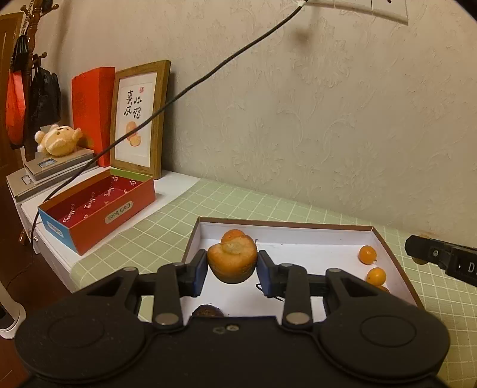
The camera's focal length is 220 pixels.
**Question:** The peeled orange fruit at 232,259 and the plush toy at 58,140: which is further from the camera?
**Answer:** the plush toy

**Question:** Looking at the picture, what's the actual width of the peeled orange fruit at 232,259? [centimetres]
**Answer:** approximately 3.6 centimetres

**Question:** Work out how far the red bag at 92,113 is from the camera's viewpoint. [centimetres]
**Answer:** approximately 63.3 centimetres

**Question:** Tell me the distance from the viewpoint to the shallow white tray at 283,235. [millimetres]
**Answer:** approximately 381 millimetres

